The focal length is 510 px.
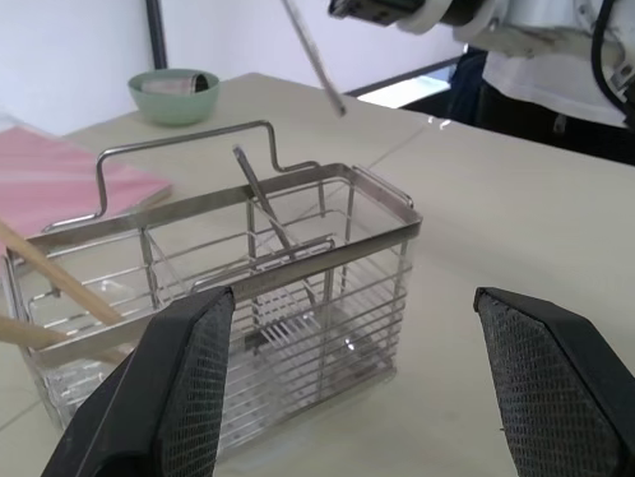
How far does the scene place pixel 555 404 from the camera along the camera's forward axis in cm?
7.1

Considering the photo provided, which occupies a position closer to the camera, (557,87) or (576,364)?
(576,364)

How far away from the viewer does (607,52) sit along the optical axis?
0.931 feet

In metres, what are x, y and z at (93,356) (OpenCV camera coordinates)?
(-0.094, 0.050, 0.207)

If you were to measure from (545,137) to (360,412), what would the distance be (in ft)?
2.207

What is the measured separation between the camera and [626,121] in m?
0.291

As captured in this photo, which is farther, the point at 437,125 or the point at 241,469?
the point at 437,125

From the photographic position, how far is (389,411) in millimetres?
335

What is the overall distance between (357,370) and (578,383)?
0.961ft

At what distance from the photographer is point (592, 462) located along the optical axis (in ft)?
0.204

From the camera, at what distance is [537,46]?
1.024 ft

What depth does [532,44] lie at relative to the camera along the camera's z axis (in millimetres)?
310

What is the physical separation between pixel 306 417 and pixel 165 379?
11.11 inches

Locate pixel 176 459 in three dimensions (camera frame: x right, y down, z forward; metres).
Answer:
(-0.018, 0.029, 0.063)

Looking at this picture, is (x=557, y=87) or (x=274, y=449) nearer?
(x=274, y=449)

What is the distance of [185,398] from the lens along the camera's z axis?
0.067 metres

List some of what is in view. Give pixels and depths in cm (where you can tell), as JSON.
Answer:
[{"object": "thin metal utensil", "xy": [265, 209], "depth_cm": 29.4}, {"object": "green bowl", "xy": [172, 95]}]

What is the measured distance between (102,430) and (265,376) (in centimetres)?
29.9
